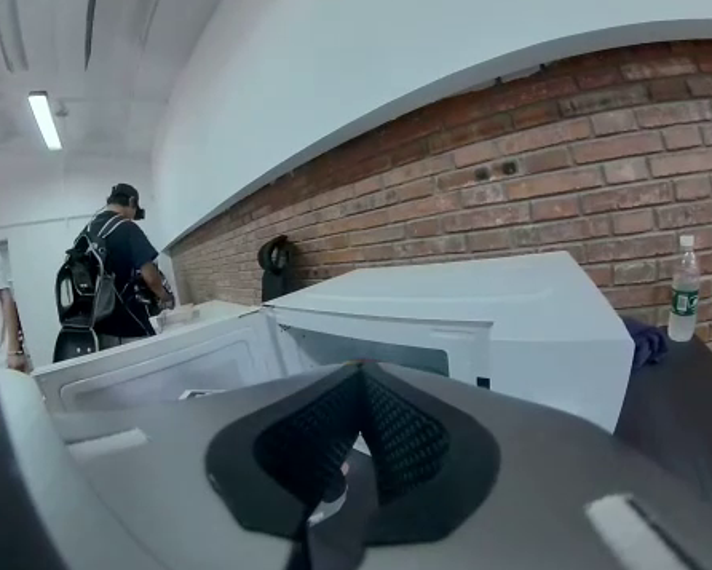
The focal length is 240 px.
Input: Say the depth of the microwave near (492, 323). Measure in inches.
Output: About 7 in
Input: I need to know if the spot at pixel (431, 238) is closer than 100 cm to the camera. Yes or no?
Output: Yes
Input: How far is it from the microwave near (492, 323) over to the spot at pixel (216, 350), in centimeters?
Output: About 36 cm
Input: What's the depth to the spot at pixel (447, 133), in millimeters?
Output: About 555 mm
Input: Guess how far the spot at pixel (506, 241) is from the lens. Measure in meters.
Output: About 0.55 m
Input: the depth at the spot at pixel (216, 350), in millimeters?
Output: About 331 mm
